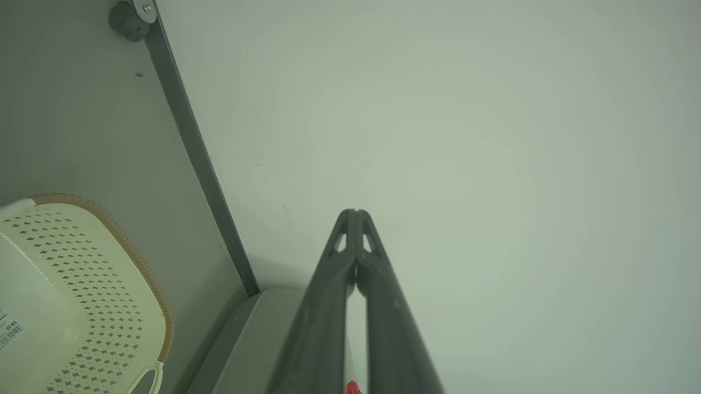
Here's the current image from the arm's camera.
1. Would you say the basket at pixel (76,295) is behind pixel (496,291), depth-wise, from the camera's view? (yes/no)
no
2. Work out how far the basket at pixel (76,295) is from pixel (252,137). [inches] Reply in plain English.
16.8 inches or so.
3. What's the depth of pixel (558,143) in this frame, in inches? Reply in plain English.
Around 21.5 inches.
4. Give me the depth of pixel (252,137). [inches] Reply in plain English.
Estimated at 23.9 inches.
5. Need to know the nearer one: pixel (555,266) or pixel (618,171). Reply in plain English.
Pixel (618,171), I think.
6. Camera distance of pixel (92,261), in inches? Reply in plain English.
Approximately 13.7 inches.
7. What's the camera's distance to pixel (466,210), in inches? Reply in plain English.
The depth is 25.6 inches.
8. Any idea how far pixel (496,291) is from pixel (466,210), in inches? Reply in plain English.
I'd say 11.7 inches.
